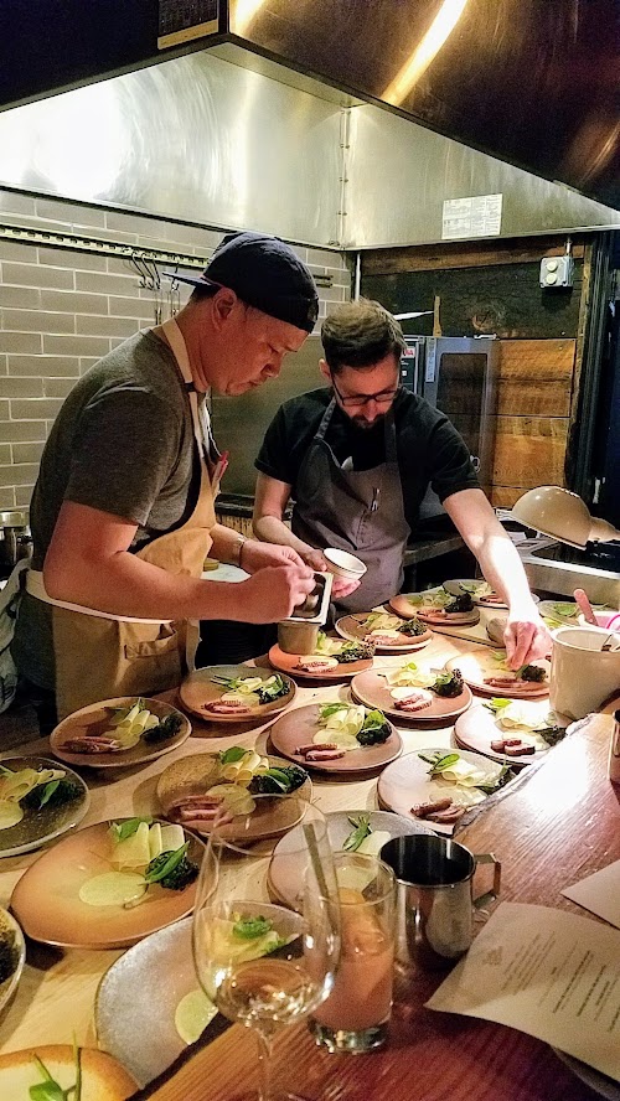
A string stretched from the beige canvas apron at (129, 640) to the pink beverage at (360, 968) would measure 85 cm.
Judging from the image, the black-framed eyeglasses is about 12 cm long.
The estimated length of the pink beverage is 13 cm.
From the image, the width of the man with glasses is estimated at 46 cm.
